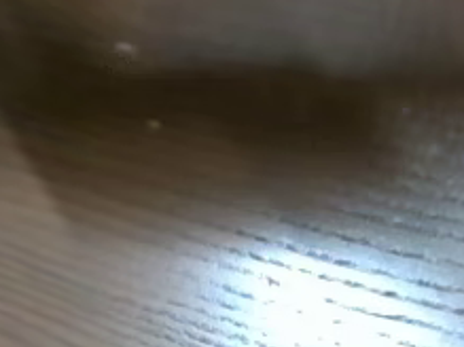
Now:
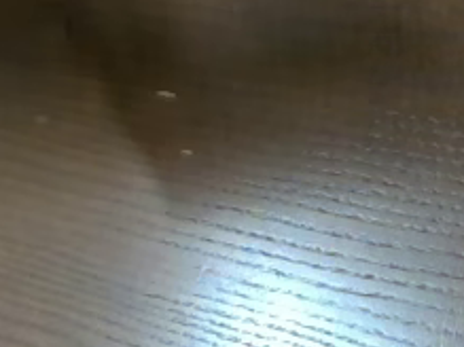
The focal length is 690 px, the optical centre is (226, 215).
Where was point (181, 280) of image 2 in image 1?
[151, 283]
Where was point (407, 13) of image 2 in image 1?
out of view
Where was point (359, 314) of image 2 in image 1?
[376, 339]
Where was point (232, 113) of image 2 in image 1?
[209, 73]
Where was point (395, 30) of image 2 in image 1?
out of view
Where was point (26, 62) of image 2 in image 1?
out of view
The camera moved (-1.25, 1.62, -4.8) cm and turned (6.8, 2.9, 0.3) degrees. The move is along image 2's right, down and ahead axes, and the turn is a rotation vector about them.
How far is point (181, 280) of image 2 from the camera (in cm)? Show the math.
Same point in image 1: (151, 283)
Lens distortion: small
Corrected for the turn = (151, 283) rotated by (-6.8, -2.9, -0.3) degrees = (114, 368)
Disparity in y = 368 − 280 = 88 px
Pixels from centre = 368 − 215 = 153 px
Depth = (focal length × move down − pixels from centre × move ahead) ÷ disparity = (690 × 1.62 − 153 × (-4.8)) ÷ 88 = (1117.8 − (-734.4)) ÷ 88 = 1852.2 ÷ 88 = 21.0 cm
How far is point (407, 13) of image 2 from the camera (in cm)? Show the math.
Same point in image 1: out of view, so can't triangulate
Depth ≈ 17.2 cm
